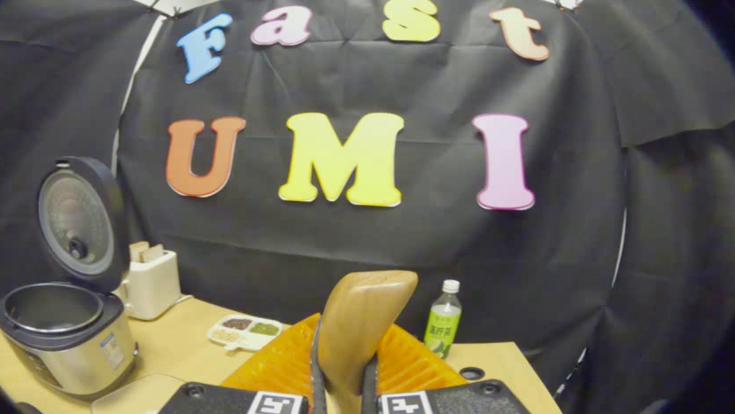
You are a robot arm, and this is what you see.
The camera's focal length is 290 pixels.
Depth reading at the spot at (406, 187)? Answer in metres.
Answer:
about 0.780 m
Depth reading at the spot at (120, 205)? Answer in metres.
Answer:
about 0.333 m
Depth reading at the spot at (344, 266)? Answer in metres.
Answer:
about 0.787 m
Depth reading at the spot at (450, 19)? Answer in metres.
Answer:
about 0.788 m
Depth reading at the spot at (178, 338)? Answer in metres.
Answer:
about 0.467 m
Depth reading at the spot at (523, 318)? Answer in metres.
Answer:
about 0.705 m
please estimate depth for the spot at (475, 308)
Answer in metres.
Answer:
about 0.731 m
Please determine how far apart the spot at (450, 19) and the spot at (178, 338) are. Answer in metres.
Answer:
about 1.362 m
